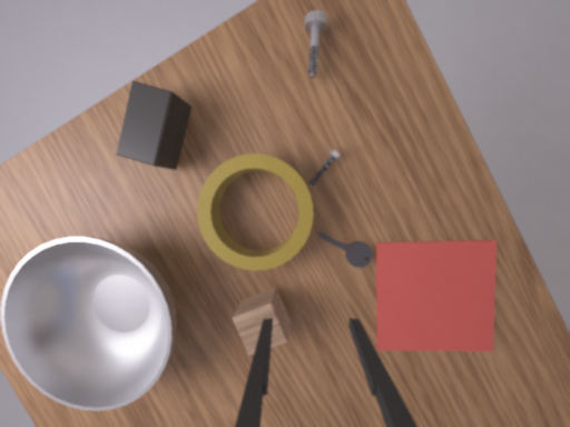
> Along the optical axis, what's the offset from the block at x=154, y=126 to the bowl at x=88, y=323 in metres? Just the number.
0.054
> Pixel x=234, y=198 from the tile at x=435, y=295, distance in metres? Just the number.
0.207
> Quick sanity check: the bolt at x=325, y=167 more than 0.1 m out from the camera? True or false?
true
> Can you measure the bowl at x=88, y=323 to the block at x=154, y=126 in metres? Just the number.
0.212
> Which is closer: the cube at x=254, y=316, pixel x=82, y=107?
cube at x=254, y=316
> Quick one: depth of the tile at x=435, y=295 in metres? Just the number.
0.227
